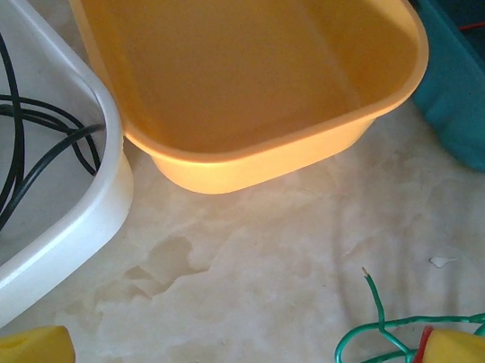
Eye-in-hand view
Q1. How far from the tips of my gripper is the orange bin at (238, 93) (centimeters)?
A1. Estimated at 18.4 centimetres.

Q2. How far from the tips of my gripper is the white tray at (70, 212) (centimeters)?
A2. Estimated at 8.7 centimetres.

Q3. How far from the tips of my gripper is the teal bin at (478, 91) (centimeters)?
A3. Estimated at 17.8 centimetres.

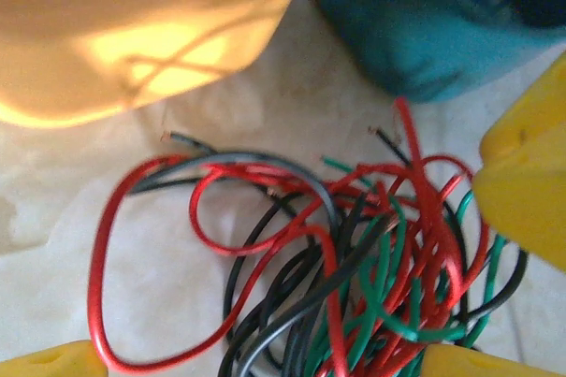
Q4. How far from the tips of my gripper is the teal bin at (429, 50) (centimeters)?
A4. Estimated at 14.7 centimetres.

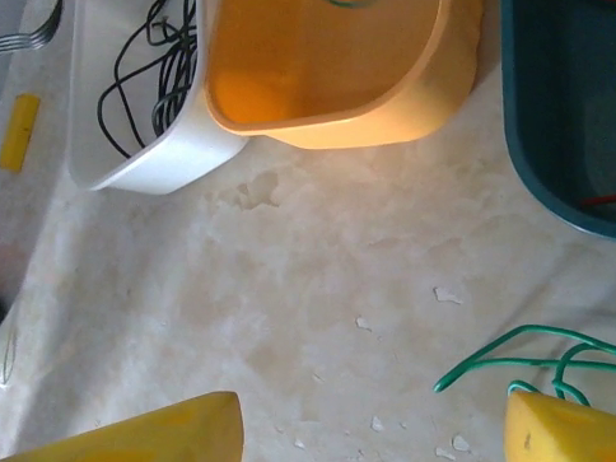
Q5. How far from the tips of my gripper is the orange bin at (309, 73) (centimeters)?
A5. Estimated at 29.2 centimetres.

